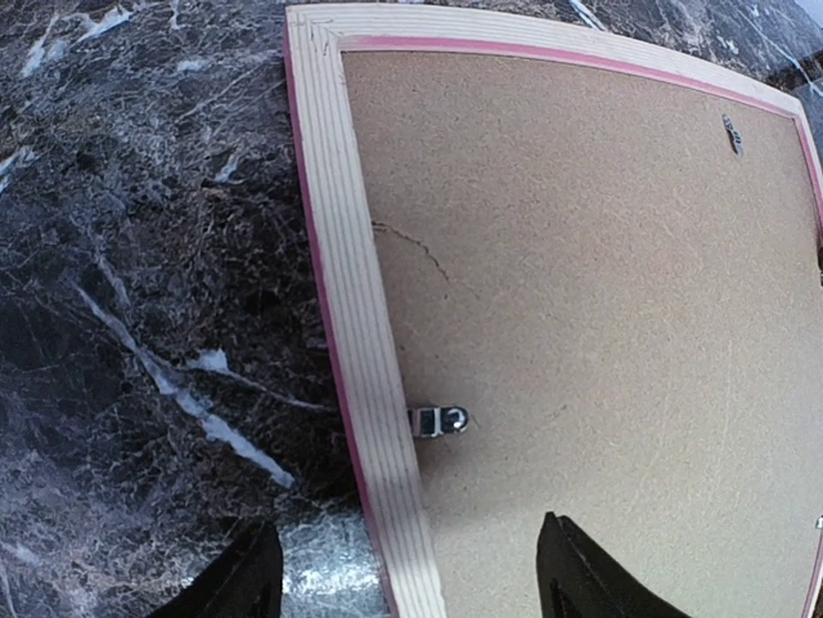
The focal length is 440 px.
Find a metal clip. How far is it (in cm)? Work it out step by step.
Position in the image: (432, 421)
Edge pixels: (410, 422), (467, 422)
Apparent size = 467 - 410 = 57 px
Real size ≈ 1.6 cm
Distance from the camera = focal length * real size / apparent size = 440 * 1.6 / 57 = 12.4 cm
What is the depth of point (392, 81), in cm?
12.8
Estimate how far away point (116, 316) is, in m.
0.108
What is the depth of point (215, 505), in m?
0.112
